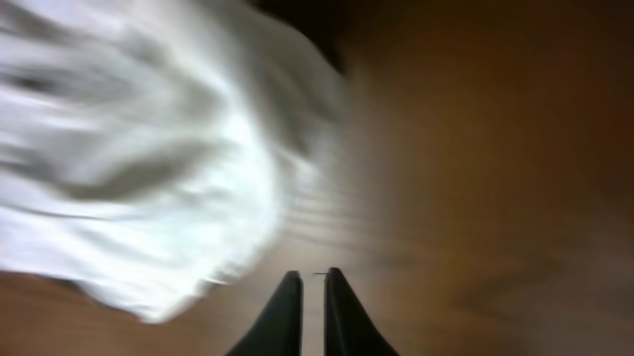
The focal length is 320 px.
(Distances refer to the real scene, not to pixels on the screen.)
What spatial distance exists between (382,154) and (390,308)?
0.114 m

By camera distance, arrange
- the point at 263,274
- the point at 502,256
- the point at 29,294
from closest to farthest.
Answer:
the point at 502,256 → the point at 263,274 → the point at 29,294

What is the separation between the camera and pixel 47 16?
11.8cm

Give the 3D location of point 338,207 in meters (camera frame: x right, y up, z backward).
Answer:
(0.013, -0.017, -0.179)

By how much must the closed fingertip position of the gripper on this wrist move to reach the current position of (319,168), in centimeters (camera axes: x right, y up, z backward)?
(0.3, 3.9, -7.3)

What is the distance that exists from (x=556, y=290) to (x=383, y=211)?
12.3cm

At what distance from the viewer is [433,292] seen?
20.5cm

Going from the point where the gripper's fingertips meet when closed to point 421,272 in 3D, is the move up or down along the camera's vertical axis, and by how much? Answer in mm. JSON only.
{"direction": "down", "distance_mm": 24}

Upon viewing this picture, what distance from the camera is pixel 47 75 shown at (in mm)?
129

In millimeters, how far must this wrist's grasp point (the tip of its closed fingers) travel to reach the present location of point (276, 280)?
123

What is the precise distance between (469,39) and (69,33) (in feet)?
0.515

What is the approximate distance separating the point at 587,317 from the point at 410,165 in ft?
0.542

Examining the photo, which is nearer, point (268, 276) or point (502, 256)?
point (502, 256)

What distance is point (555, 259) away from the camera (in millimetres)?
184

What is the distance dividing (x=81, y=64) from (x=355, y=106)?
11.4 cm

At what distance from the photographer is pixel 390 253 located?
19.2 cm

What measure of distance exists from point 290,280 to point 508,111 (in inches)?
4.97

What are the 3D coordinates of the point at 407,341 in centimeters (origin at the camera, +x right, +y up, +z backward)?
(6.8, -12.0, -23.1)

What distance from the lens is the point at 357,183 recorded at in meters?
0.170

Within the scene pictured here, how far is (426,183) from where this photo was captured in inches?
6.56

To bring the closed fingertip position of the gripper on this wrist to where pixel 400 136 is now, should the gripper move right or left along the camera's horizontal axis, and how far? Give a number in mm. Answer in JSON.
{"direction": "right", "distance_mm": 42}

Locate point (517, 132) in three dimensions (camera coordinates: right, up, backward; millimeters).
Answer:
(95, 21, -149)

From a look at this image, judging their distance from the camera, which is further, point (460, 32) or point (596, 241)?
point (596, 241)

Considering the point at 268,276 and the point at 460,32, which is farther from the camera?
the point at 268,276

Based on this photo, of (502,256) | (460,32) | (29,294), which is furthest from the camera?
(29,294)

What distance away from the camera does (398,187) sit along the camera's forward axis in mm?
169

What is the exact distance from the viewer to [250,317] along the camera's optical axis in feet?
0.763
